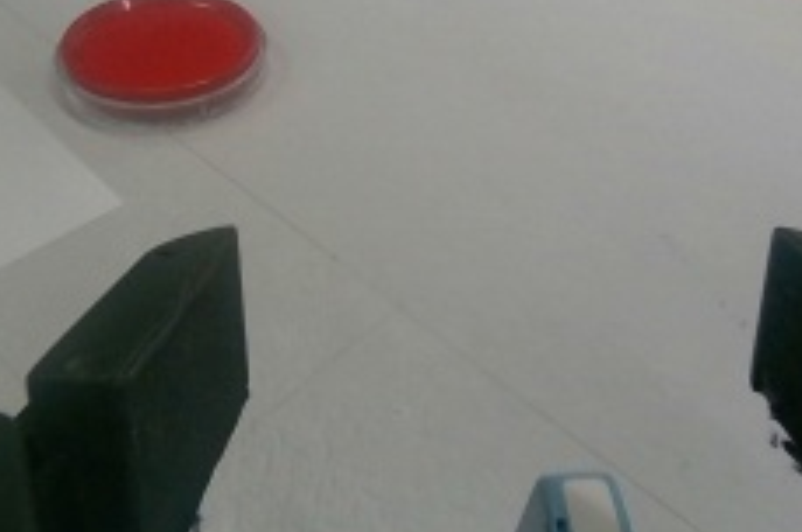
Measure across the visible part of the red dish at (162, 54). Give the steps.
Actual size ≈ 7.7 cm
Opposite edges: (57, 52), (260, 52)
Size in the image = 260 - 57 = 203 px
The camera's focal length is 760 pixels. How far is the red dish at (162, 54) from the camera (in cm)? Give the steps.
Distance from the camera = focal length × actual size / size in the image = 760 × 7.7 / 203 = 28.8 cm
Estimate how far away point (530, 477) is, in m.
0.195
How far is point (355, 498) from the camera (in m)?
0.188
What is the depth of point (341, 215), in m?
0.256
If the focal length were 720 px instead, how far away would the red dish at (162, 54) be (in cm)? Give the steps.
Distance from the camera = focal length × actual size / size in the image = 720 × 7.7 / 203 = 27.3 cm
